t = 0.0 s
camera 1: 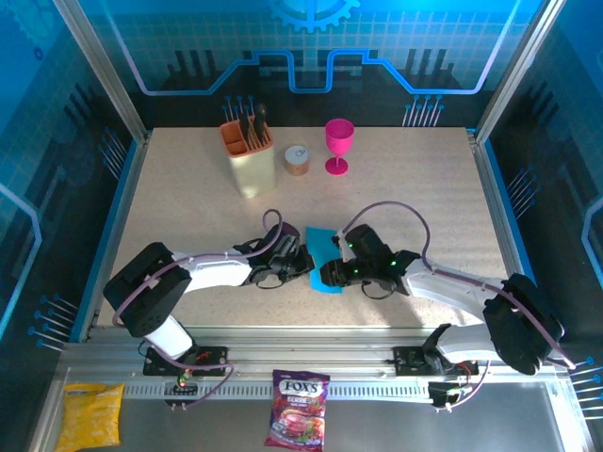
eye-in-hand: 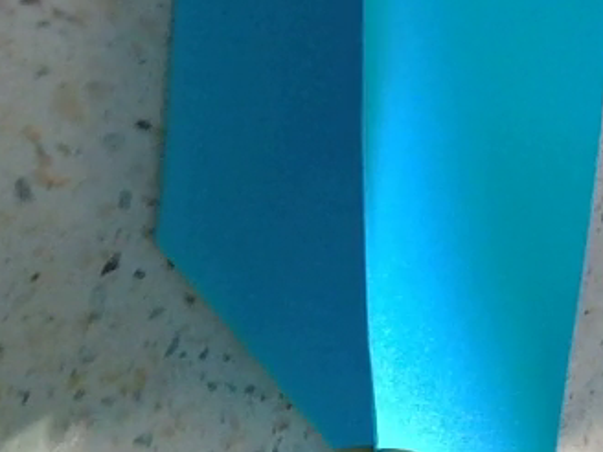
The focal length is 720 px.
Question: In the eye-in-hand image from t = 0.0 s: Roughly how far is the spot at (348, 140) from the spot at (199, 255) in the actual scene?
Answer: 2.8 centimetres

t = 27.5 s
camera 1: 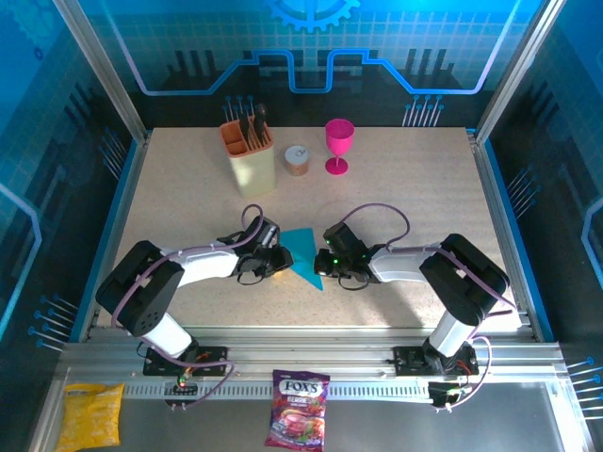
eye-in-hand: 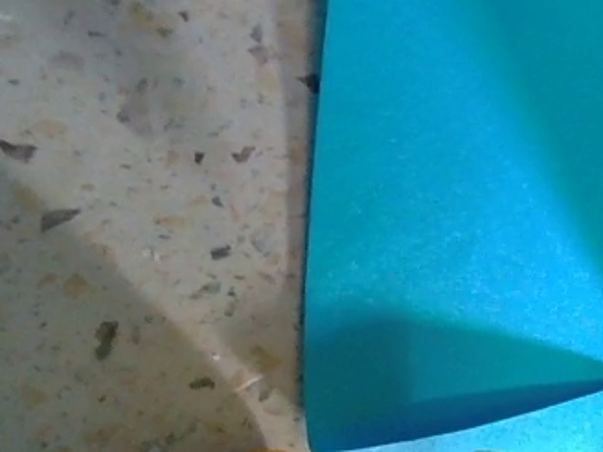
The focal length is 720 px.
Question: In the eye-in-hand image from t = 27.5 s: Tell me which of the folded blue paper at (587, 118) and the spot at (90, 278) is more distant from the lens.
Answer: the folded blue paper at (587, 118)

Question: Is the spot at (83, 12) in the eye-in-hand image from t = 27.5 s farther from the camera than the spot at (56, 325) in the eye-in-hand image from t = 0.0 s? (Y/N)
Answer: N

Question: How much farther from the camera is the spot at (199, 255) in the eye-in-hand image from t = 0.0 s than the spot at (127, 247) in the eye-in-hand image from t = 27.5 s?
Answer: 2.4 centimetres

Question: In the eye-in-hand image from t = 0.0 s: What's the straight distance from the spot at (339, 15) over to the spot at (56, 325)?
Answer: 5.5 centimetres

